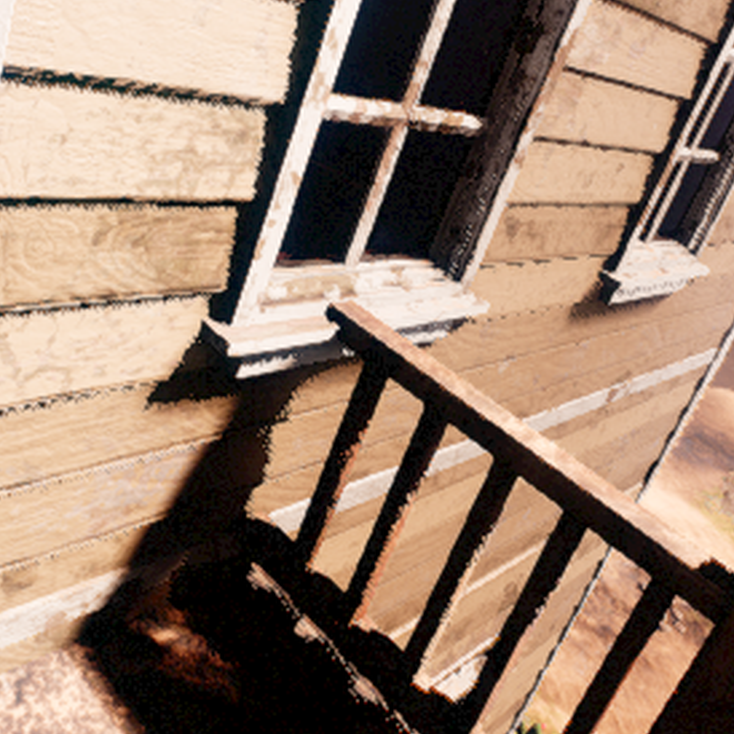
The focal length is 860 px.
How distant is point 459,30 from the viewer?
6.35 meters

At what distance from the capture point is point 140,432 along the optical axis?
75.9 inches

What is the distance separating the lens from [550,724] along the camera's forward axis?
9.55 m

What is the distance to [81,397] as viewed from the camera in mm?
1754

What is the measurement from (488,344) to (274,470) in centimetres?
97

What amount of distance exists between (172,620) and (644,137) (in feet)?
7.26

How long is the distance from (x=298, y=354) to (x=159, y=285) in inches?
19.2

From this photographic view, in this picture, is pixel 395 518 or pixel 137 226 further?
pixel 395 518

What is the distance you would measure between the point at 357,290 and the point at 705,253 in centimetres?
273

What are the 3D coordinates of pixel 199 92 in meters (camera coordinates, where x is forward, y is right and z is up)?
(1.50, -0.31, 0.50)

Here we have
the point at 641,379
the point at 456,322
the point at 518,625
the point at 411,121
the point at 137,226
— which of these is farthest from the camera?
the point at 641,379

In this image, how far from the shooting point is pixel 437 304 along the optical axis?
8.05ft

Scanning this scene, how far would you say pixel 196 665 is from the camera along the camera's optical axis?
2.25 metres

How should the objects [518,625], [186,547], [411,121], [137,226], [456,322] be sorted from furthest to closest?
[456,322] → [186,547] → [411,121] → [518,625] → [137,226]

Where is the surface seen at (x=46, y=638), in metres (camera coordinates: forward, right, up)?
(2.10, -0.76, -0.63)

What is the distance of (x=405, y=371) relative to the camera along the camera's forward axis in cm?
197

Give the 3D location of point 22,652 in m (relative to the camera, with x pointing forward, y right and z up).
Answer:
(2.06, -0.80, -0.64)

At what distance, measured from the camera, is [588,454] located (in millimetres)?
4664

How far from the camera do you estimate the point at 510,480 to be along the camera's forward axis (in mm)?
1896

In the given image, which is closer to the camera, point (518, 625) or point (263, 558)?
point (518, 625)

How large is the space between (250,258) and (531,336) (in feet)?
5.48

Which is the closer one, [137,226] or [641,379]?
[137,226]

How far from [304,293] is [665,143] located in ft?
5.94
